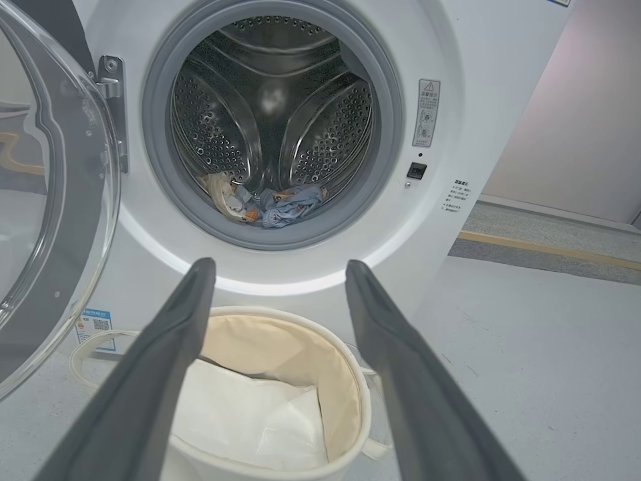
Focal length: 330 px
Prompt: Can you tell how far the point at (595, 218) is from the camera?
A. 76.2 centimetres B. 169.3 centimetres C. 113.6 centimetres D. 51.1 centimetres
Response: B. 169.3 centimetres

Prompt: Please tell me the depth of the point at (456, 298) as seen from the camera.
A. 109.3 centimetres B. 55.5 centimetres
Response: A. 109.3 centimetres

Prompt: Distance between the point at (205, 206) and the point at (595, 218) please
A. 79.0 centimetres B. 306.7 centimetres C. 124.1 centimetres D. 195.1 centimetres
Response: D. 195.1 centimetres

Prompt: In the actual world, the point at (445, 108) is how far from the point at (137, 59)?
A. 75.8 centimetres B. 37.6 centimetres
Response: B. 37.6 centimetres

Prompt: Say which is more distant from the camera: the point at (610, 125) or the point at (205, 206).
A. the point at (205, 206) B. the point at (610, 125)
Response: B. the point at (610, 125)

Prompt: Please tell me whether the point at (137, 59) or the point at (418, 239) is farther from the camera.
A. the point at (418, 239) B. the point at (137, 59)
Response: A. the point at (418, 239)

